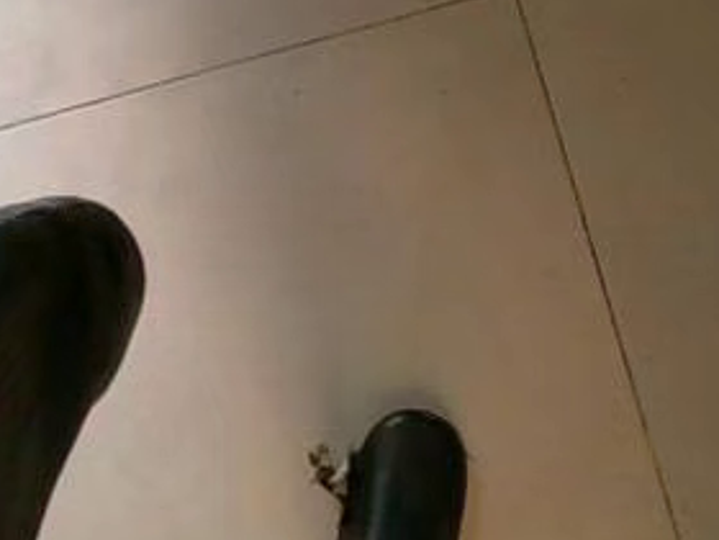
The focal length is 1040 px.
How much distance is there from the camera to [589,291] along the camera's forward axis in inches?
25.96

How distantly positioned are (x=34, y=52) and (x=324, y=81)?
0.198m

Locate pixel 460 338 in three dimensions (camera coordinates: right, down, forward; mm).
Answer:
(63, 42, 665)

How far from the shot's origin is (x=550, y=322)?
0.661 meters

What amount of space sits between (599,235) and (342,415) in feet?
0.652

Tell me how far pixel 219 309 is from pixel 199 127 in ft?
0.393

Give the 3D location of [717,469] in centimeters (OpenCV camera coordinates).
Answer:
(22.1, 12.2, 65.9)

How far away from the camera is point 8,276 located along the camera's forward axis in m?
0.078

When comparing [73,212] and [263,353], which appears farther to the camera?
[263,353]

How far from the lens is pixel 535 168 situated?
661mm

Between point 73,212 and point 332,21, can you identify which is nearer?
point 73,212

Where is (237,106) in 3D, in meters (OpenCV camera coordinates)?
(-0.081, -0.107, 0.674)

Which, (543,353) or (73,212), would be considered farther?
(543,353)

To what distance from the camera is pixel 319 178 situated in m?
0.671

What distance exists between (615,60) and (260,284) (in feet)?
0.890

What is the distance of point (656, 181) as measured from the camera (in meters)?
0.659

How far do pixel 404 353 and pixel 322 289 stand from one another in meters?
0.066

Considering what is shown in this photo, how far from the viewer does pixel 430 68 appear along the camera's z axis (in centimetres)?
66.4

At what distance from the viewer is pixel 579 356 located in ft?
2.169

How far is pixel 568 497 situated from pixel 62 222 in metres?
0.610

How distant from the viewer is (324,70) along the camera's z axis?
669 millimetres
